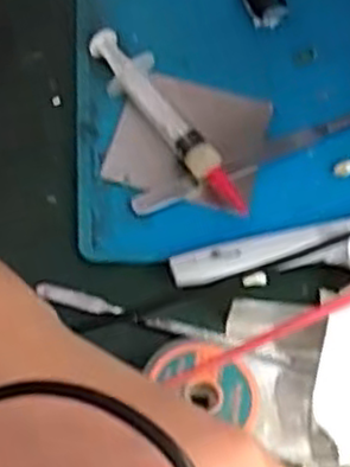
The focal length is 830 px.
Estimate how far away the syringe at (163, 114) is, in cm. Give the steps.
Opposite edges: (94, 35), (247, 213)
Physical size ≈ 10.6 cm
Size in the image = sqrt((247 - 94)^2 + (213 - 35)^2) = 235 px
Depth = focal length * physical size / size in the image = 830 * 10.6 / 235 = 37.4 cm
